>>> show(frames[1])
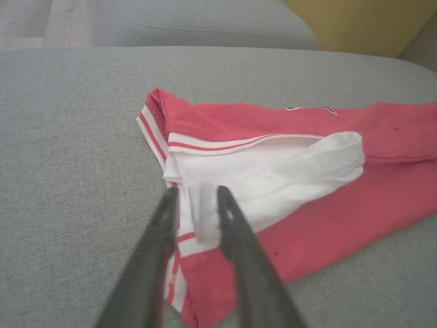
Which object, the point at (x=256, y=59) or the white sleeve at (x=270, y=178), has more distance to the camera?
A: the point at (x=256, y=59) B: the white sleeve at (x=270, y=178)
A
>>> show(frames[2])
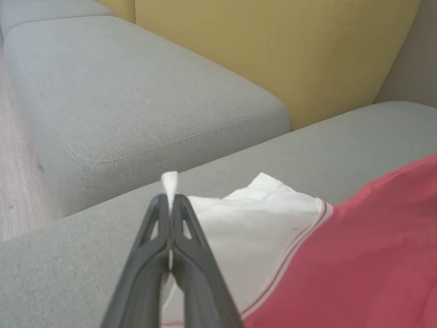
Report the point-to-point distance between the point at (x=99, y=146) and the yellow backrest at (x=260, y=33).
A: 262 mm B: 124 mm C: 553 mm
C
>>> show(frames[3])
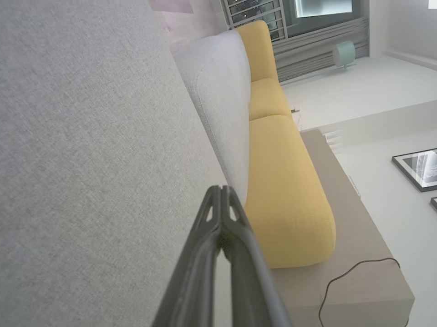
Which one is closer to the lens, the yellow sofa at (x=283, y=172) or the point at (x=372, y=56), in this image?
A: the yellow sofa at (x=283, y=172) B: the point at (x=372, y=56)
A
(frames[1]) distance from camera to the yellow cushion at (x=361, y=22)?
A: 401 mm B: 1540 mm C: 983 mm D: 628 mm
D
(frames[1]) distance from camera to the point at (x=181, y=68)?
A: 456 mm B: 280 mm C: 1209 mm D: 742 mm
B
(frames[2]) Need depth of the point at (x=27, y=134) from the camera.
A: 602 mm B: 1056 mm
B
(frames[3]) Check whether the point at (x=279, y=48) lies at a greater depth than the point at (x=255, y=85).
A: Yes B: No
A
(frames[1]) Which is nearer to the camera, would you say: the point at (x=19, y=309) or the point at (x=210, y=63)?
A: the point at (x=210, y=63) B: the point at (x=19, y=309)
B
